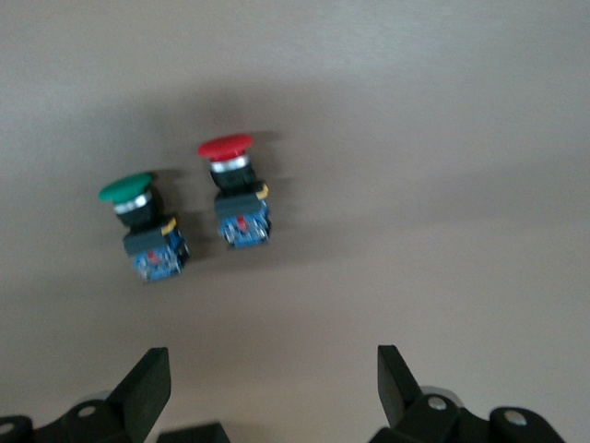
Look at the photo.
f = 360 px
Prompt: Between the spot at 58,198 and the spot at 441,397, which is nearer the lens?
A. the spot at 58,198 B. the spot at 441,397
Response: B

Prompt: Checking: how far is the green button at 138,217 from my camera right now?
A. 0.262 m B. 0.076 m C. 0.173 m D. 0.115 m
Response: A

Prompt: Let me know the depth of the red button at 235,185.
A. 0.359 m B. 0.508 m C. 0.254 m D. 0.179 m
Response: C

